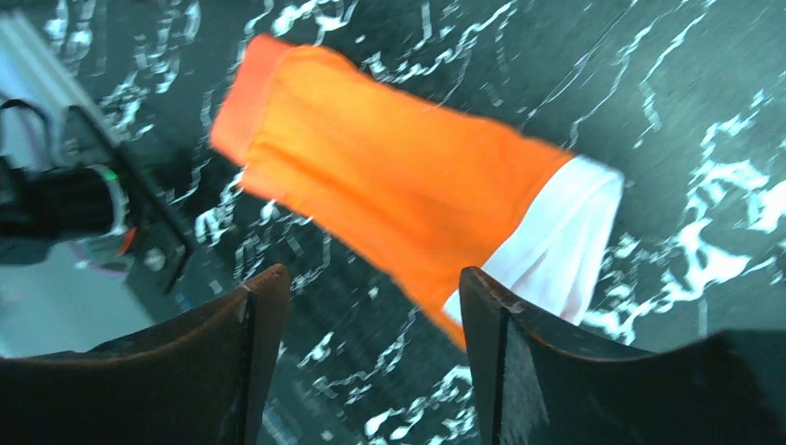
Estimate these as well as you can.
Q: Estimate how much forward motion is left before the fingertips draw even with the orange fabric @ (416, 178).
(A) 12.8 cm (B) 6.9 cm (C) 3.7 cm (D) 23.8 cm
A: B
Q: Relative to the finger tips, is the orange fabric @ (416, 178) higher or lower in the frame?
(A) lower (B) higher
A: B
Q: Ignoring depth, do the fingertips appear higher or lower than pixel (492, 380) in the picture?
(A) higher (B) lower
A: A
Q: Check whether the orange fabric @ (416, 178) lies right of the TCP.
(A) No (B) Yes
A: B
